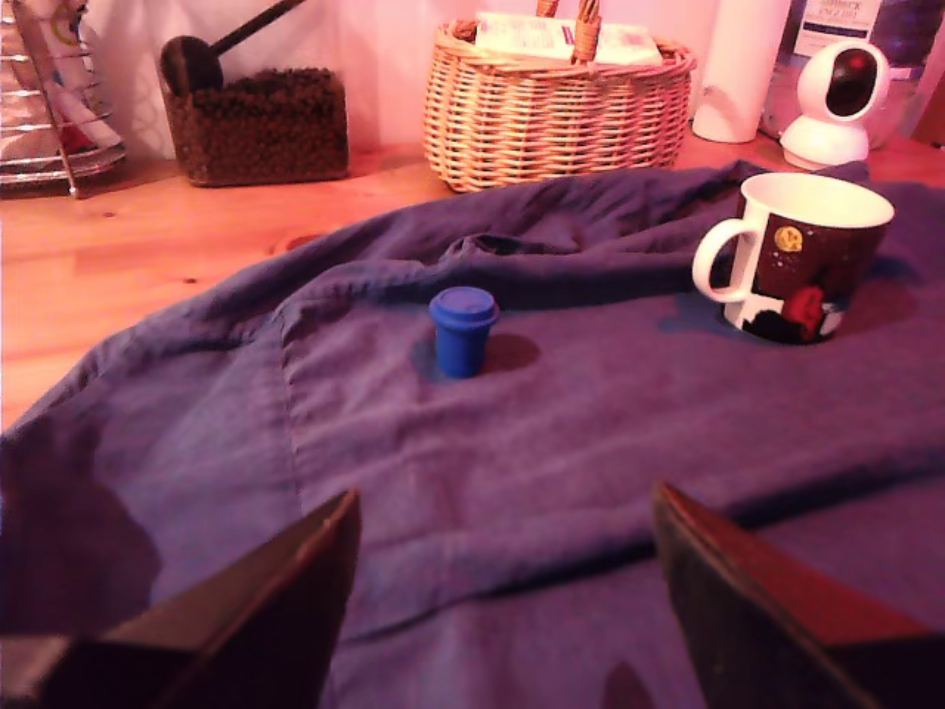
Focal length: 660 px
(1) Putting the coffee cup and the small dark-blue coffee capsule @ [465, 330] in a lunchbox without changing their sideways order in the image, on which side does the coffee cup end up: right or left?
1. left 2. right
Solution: 2.
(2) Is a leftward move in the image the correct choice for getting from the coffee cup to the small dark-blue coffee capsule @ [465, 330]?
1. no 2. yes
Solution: 2.
